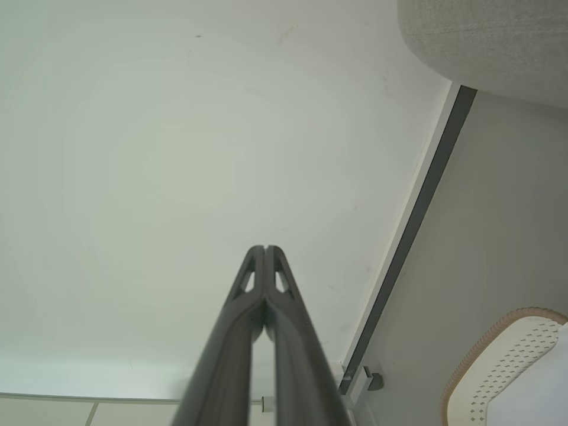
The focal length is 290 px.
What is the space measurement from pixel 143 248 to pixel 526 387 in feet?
2.74

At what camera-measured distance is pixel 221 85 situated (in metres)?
0.59

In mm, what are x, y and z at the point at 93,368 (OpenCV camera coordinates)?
(-684, 558, 950)

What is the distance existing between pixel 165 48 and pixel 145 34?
0.04 metres

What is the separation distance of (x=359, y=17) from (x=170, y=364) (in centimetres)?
114.5

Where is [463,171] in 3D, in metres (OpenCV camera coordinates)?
(0.403, -0.093, 0.678)

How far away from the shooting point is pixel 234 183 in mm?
694

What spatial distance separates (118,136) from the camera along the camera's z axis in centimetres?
61.3

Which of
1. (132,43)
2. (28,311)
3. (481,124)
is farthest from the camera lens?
(28,311)

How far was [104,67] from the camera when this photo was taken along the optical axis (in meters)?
0.55

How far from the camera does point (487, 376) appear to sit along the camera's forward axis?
44.3 cm

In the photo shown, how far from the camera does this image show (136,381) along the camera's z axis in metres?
1.01

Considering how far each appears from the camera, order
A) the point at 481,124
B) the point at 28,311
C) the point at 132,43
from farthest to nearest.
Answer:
1. the point at 28,311
2. the point at 481,124
3. the point at 132,43

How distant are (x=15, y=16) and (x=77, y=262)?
553mm

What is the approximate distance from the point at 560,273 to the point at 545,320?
14.6cm

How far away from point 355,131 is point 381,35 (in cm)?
18.4

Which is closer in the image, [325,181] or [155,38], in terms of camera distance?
[155,38]

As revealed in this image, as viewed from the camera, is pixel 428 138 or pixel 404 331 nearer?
pixel 428 138

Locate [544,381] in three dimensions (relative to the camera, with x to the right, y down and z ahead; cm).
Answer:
(37.8, 24.3, 40.2)

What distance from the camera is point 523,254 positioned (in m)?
0.52

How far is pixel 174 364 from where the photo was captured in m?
0.99

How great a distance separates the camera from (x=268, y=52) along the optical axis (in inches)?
22.77

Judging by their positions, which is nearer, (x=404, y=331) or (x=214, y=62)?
(x=214, y=62)
